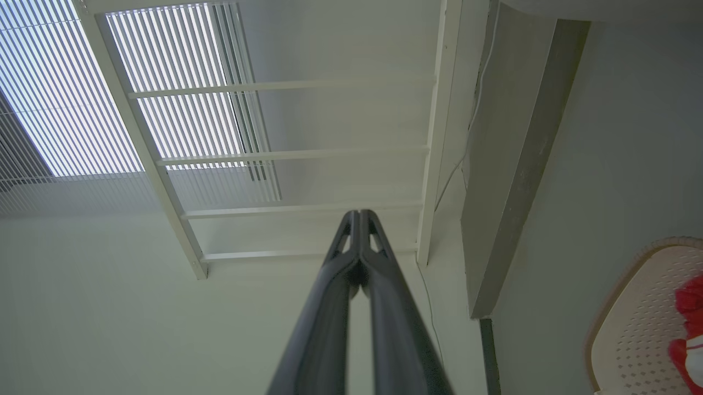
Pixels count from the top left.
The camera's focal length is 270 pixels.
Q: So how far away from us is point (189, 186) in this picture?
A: about 97.1 cm
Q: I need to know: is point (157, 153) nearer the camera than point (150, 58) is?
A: no
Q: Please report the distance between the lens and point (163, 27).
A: about 68.0 cm
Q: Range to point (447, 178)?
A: about 100.7 cm
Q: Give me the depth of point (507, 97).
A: about 62.5 cm
